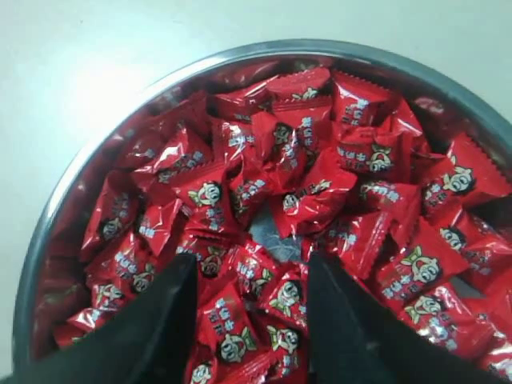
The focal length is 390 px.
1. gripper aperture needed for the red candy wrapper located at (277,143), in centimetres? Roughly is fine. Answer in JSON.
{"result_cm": 2}
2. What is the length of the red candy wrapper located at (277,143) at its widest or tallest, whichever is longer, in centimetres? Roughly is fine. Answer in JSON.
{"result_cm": 4}
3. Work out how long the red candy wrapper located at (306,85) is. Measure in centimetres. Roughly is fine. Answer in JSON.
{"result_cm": 3}
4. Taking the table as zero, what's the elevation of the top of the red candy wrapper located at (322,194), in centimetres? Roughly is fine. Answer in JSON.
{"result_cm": 2}
